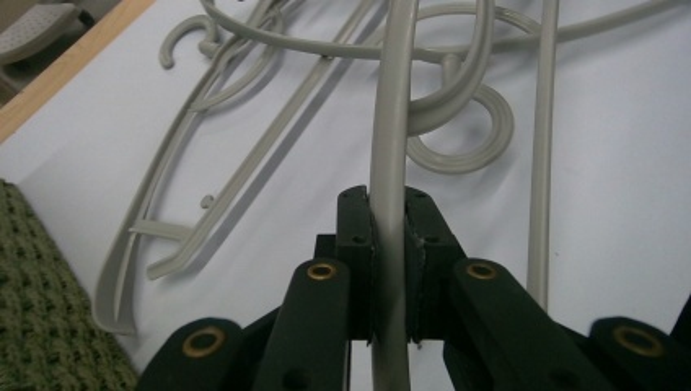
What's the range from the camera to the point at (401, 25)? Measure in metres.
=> 0.096 metres.
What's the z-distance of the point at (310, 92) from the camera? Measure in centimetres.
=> 25.0 centimetres.
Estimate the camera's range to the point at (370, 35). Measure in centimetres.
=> 28.3 centimetres.
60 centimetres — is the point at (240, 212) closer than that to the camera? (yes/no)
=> Yes.
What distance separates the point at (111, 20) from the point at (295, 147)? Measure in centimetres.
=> 34.4 centimetres.
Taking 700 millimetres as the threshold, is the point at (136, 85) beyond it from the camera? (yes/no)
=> No.
